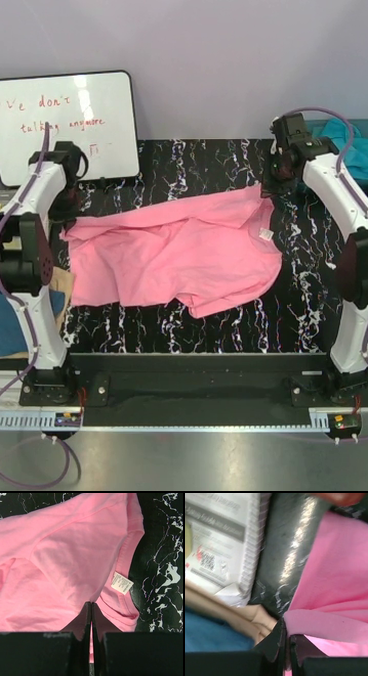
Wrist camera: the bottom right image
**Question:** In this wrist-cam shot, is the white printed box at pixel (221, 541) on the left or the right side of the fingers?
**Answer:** My answer: left.

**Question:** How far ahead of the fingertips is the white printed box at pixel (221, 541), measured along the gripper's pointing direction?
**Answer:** Approximately 9.5 centimetres.

